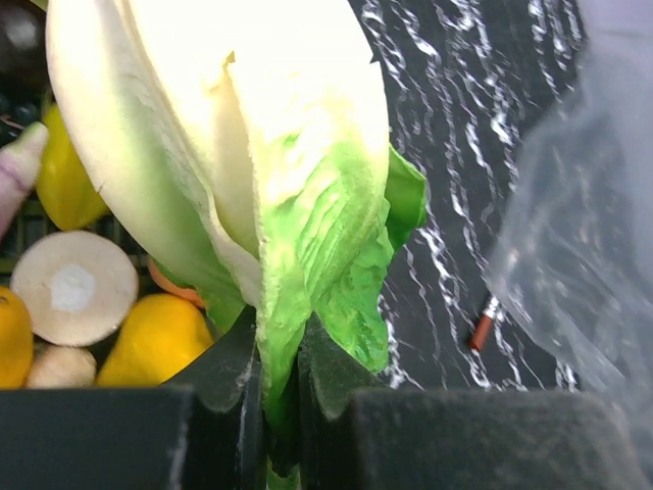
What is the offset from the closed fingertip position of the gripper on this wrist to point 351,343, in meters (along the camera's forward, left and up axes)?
(0.016, -0.024, -0.016)

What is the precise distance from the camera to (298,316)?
0.342 ft

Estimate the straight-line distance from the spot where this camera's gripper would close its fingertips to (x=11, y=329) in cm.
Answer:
19.4

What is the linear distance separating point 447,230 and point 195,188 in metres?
0.44

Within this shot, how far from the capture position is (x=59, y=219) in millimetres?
279

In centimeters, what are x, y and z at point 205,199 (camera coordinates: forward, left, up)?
(10.1, 2.8, 1.1)

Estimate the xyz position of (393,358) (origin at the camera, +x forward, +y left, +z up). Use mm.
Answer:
(459, -68, -117)

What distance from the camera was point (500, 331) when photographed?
1.752ft

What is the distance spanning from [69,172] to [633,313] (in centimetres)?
73.1

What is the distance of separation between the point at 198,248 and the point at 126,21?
0.185 ft

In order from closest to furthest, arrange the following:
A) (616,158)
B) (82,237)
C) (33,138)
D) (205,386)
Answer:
(205,386)
(33,138)
(82,237)
(616,158)

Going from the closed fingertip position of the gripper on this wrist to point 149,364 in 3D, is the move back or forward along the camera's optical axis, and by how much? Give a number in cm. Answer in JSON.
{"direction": "forward", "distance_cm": 12.0}

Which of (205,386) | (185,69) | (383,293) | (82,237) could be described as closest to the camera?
(205,386)

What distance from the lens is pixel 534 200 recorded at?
1.928 feet

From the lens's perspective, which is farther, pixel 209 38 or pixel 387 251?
pixel 387 251

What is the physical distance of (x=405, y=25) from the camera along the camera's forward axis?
0.52 m

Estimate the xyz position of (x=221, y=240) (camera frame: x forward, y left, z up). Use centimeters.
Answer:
(10.3, 2.5, 0.1)

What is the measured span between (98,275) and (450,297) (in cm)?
36.6

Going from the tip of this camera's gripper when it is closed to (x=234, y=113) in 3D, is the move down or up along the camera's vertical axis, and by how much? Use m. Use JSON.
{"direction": "up", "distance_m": 0.049}

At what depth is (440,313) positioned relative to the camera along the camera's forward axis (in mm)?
495

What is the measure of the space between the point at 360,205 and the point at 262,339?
0.05m

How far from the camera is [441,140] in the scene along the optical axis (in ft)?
1.72

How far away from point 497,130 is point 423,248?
0.20 metres

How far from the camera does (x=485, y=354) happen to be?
518mm

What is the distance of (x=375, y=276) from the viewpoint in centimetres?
17.9

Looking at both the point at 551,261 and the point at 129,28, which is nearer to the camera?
the point at 129,28
